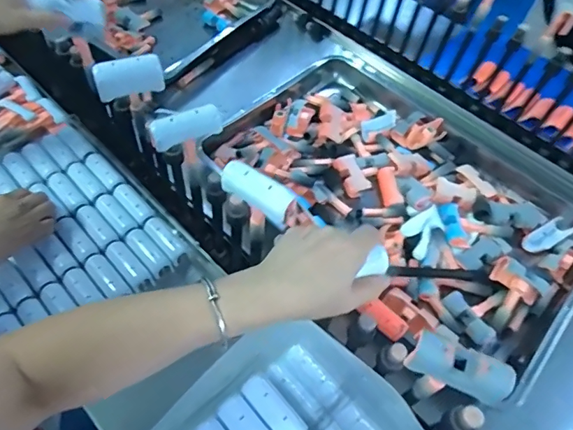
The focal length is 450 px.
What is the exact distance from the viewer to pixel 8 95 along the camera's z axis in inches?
30.47

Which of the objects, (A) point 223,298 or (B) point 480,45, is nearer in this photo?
(A) point 223,298

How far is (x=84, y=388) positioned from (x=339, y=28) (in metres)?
0.920

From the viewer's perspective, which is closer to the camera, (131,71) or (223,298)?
(223,298)

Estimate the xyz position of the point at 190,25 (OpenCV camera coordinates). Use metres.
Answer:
(-0.219, -0.431, 1.005)

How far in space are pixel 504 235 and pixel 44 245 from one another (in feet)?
2.221

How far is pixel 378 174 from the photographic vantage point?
0.787 m

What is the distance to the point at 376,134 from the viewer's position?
834 mm

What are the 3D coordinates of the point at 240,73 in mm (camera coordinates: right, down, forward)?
(-104, -319, 1005)

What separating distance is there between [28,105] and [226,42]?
0.400 meters

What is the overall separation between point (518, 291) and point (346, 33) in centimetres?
65.2

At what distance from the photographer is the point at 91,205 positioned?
655mm

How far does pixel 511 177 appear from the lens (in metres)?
0.837

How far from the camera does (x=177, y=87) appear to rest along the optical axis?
880mm

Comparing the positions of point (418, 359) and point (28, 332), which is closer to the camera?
point (28, 332)

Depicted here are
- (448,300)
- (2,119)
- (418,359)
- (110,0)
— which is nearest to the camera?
(418,359)

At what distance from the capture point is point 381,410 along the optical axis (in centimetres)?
48.3

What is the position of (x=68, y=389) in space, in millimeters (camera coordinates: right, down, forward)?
(-161, 129, 330)

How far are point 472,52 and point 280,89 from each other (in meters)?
0.373

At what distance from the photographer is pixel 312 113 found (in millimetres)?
836

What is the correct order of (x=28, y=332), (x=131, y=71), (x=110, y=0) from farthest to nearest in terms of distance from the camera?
(x=110, y=0) > (x=131, y=71) > (x=28, y=332)

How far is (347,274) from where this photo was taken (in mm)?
370

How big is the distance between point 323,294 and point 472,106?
2.430 feet
